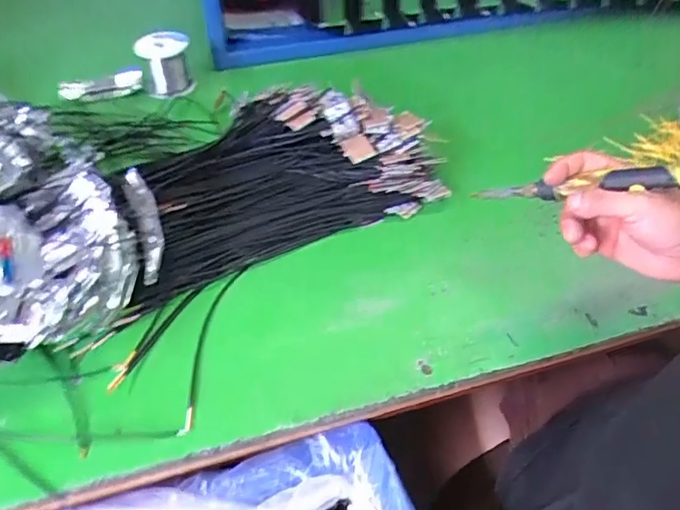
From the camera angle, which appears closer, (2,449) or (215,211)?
(2,449)

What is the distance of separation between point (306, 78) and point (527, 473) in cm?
65.3

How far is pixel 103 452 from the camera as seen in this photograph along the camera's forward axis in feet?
1.30

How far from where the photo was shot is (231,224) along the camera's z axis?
0.54m

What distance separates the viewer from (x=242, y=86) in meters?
0.85

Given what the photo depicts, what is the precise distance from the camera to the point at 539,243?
53.5cm

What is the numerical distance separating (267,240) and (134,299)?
130 mm

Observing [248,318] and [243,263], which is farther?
[243,263]

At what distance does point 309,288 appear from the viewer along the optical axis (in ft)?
1.59

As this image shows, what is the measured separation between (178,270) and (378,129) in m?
0.25

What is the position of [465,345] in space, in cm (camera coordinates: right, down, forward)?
(10.4, 7.5, 45.6)

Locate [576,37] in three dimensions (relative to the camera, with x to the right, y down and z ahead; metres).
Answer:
(0.368, -0.340, 0.856)

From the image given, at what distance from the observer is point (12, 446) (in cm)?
40.3

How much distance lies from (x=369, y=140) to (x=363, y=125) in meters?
0.02

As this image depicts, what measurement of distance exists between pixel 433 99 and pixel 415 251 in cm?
48.1

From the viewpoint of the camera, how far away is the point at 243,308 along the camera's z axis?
0.47m

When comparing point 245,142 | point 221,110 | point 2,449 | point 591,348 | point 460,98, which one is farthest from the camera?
point 460,98

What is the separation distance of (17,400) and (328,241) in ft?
0.93

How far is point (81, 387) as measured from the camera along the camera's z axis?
433 mm

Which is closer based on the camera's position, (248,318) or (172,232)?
(248,318)

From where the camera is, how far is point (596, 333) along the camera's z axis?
1.514 feet

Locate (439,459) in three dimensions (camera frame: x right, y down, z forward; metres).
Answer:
(0.130, 0.266, 0.718)

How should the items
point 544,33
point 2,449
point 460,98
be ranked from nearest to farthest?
point 2,449 → point 544,33 → point 460,98
